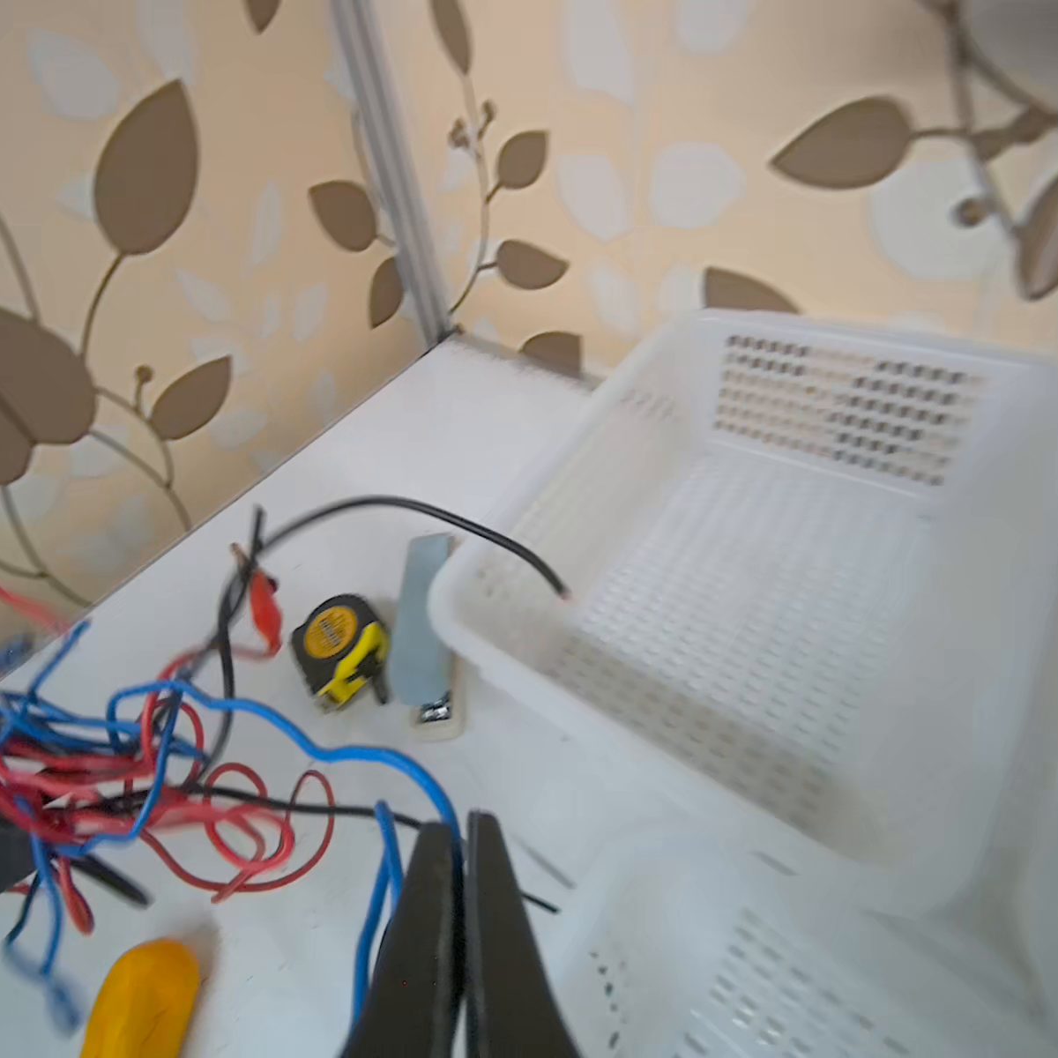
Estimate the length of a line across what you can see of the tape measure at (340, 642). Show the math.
Physical size ≈ 7.5 cm
Endpoints: (333, 597), (349, 700)
Apparent size = sqrt((349 - 333)^2 + (700 - 597)^2) = 104 px
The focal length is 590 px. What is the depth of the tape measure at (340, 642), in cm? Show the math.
Distance = focal length * physical size / apparent size = 590 * 7.5 / 104 = 42.5 cm
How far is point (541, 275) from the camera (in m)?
0.645
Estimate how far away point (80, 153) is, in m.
0.512
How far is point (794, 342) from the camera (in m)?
0.454
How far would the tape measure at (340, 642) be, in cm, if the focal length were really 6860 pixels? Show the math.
Distance = focal length * physical size / apparent size = 6860 * 7.5 / 104 = 494.7 cm
